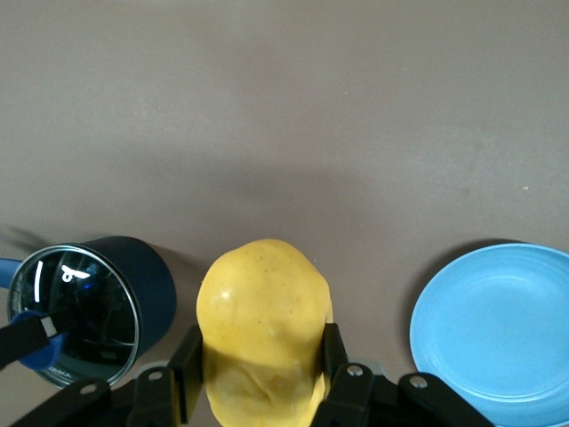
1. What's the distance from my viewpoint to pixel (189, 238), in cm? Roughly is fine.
Roughly 43 centimetres from the viewpoint.
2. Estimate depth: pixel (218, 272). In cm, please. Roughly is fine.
The camera is 14 centimetres from pixel (218, 272).
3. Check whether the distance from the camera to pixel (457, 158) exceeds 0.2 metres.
Yes
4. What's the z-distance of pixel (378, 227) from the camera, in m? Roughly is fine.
Approximately 0.38 metres.
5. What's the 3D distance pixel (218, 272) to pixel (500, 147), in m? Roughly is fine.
Approximately 0.34 metres.
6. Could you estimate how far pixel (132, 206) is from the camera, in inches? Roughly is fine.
Close to 18 inches.
